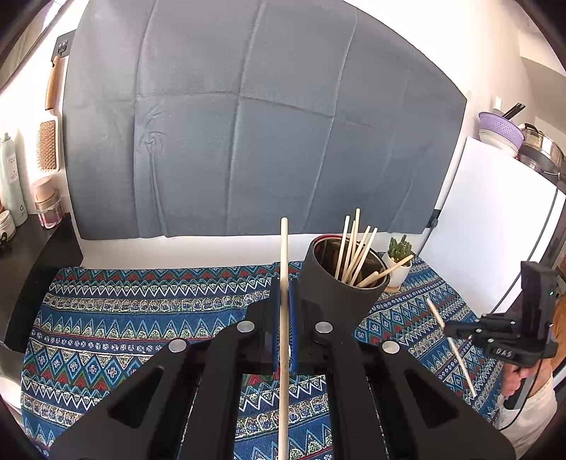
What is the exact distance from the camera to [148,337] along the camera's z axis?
0.248 meters

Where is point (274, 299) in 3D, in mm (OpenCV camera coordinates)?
(-4, 32, 99)

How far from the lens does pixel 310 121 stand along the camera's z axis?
409mm

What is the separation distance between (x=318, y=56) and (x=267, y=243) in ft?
1.491

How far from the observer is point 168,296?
32.6cm

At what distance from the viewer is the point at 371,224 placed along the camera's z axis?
650 mm

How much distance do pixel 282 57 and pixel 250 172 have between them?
9.73 inches

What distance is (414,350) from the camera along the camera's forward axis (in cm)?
31.1

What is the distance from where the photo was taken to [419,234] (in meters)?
0.797

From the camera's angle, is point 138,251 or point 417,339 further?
point 138,251

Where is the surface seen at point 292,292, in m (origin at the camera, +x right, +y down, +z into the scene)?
(0.005, 0.031, 0.106)

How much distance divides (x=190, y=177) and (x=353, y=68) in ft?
1.391

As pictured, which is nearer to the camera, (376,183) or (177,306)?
(177,306)

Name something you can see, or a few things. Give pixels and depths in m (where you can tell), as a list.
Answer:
- white pot (399, 277): 0.436 m
- dark shelf (32, 248)
- black cup (340, 287): 0.210 m
- white cabinet (495, 212)
- grey cloth (248, 124): 0.374 m

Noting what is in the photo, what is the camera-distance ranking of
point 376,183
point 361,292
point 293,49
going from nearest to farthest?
point 361,292, point 293,49, point 376,183

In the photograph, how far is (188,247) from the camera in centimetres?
47.6

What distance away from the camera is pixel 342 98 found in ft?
1.310

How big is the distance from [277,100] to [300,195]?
0.732 feet
